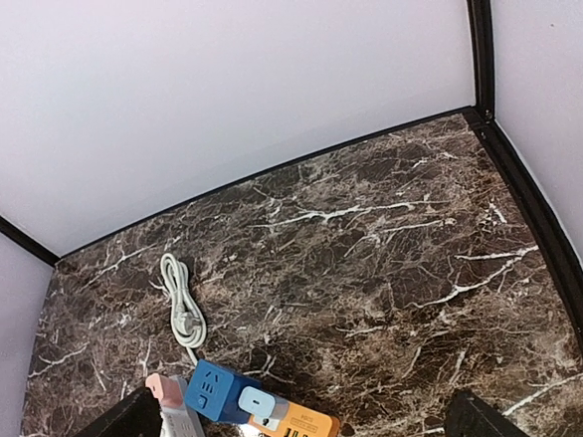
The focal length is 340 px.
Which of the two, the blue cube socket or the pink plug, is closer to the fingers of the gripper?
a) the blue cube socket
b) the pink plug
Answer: a)
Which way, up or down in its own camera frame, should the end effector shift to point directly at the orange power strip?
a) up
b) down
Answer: b)
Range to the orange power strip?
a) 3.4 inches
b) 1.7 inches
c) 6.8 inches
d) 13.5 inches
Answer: d)
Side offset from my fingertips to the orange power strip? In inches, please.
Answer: Right 0.2 inches
